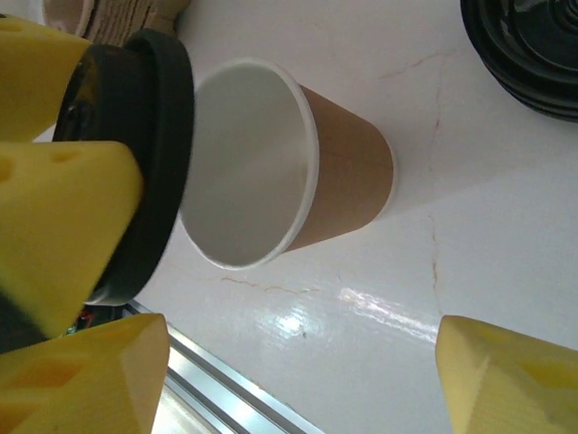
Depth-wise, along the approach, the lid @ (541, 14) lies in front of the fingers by 8.7 cm.
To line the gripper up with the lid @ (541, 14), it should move 8.6 cm to the right and 6.6 cm up.
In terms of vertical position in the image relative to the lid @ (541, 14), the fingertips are further down.
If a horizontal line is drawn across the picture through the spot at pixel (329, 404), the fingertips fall above it.
